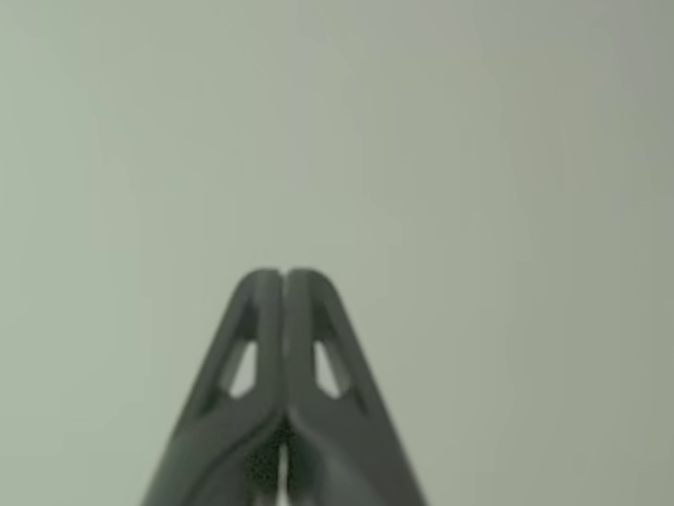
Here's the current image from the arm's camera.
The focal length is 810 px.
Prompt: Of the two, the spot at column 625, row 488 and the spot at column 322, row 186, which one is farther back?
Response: spot at column 625, row 488

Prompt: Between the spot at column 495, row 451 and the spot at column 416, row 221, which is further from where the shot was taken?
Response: spot at column 495, row 451

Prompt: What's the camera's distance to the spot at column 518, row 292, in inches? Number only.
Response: 29.2

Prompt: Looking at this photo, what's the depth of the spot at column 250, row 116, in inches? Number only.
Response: 25.7

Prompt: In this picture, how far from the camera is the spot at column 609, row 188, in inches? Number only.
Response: 27.6

